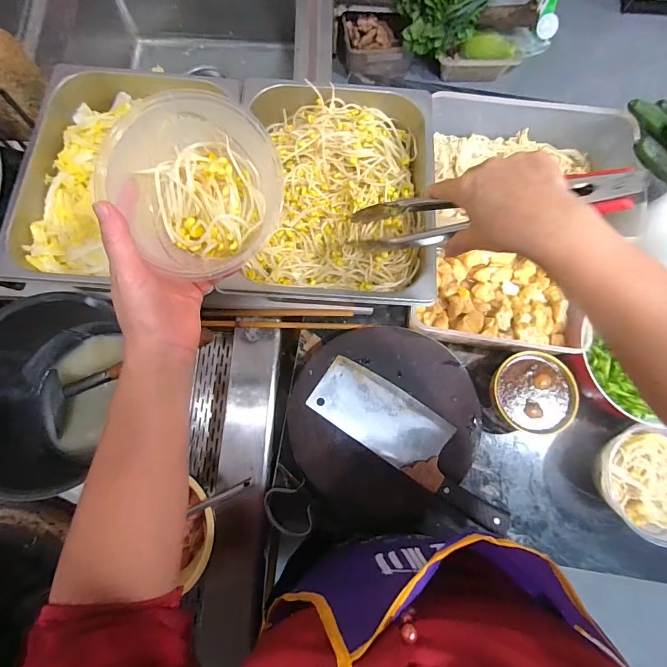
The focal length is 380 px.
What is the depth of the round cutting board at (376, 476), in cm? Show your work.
Edges: (379, 326), (379, 533)
True size ≈ 27.7 cm
Size in the image = 533 - 326 = 207 px
Depth = focal length * true size / size in the image = 380 * 27.7 / 207 = 50.9 cm
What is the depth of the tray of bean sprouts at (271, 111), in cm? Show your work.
Edges: (341, 85), (341, 306)
True size ≈ 29.4 cm
Size in the image = 306 - 85 = 221 px
Depth = focal length * true size / size in the image = 380 * 29.4 / 221 = 50.6 cm
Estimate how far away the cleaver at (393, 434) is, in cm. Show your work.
Edges: (309, 394), (504, 531)
True size ≈ 30.4 cm
Size in the image = sqrt((504 - 309)^2 + (531 - 394)^2) = 238 px
Depth = focal length * true size / size in the image = 380 * 30.4 / 238 = 48.5 cm
